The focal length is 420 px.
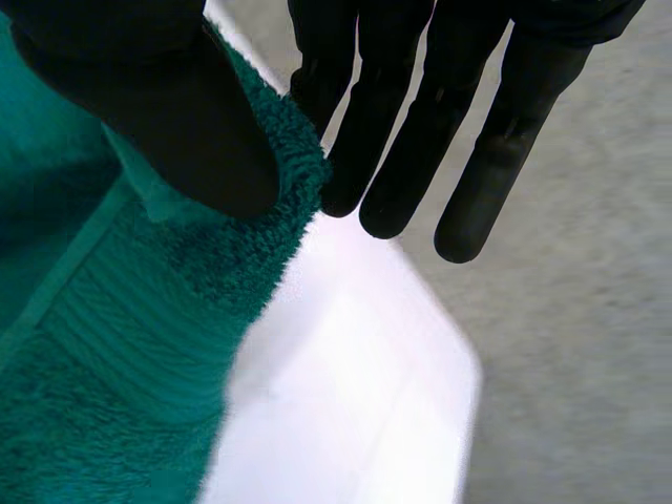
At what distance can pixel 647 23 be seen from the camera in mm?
457

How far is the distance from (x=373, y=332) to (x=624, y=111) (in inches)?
15.74

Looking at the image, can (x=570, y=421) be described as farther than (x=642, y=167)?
Yes

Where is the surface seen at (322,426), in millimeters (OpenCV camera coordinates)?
(-8, 152, 353)

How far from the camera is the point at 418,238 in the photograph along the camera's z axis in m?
0.65

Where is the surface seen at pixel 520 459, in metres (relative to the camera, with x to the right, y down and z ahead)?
(0.323, 0.362, 0.704)

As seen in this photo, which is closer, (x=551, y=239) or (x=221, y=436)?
(x=221, y=436)

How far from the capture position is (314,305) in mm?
432

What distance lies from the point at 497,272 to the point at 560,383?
0.20 meters

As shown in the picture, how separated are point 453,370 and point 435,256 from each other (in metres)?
0.17

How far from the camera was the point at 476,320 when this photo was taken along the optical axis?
2.153 feet

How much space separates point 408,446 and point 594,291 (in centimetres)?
35.1

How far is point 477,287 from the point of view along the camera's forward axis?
63.7cm

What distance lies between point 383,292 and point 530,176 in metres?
0.25

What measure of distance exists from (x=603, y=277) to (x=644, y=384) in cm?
17.2

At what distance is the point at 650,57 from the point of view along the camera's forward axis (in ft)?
1.52

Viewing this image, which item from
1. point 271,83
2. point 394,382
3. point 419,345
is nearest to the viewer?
point 394,382

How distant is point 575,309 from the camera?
58.7 centimetres

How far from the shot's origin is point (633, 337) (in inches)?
22.32

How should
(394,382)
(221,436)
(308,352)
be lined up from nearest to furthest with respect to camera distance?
(221,436), (308,352), (394,382)

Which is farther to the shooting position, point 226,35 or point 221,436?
point 226,35

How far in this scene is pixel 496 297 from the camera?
63.0cm

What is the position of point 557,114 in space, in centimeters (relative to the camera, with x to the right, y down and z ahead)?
(28.4, -16.9, 52.0)
